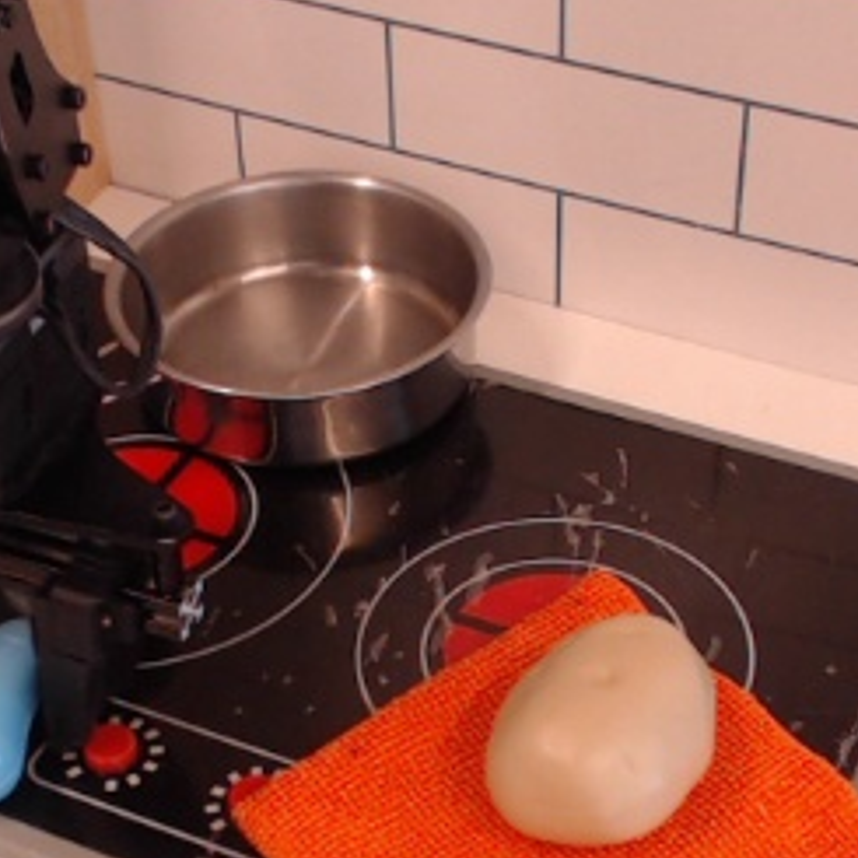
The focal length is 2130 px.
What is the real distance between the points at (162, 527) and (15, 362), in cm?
4.2
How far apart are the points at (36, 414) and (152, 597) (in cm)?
4.3
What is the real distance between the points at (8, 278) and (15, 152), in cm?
3.2
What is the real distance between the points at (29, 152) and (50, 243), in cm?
3.4
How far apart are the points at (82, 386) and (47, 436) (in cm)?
1.5
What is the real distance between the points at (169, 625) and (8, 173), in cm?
10.0
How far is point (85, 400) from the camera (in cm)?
44.6
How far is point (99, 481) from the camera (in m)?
0.432
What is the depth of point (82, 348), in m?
0.439
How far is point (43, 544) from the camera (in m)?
0.445
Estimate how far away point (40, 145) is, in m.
0.390
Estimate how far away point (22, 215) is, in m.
0.391
